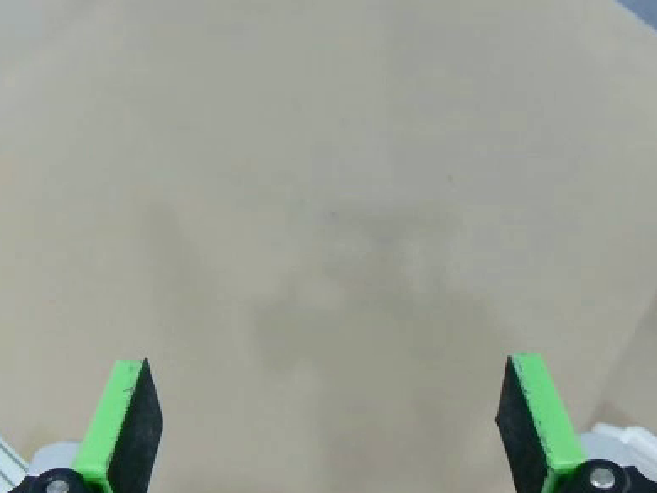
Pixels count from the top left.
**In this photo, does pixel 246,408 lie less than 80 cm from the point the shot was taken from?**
yes

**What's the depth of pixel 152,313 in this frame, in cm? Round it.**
approx. 45 cm

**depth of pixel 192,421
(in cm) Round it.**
approx. 45 cm

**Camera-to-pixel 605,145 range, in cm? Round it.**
approx. 43 cm

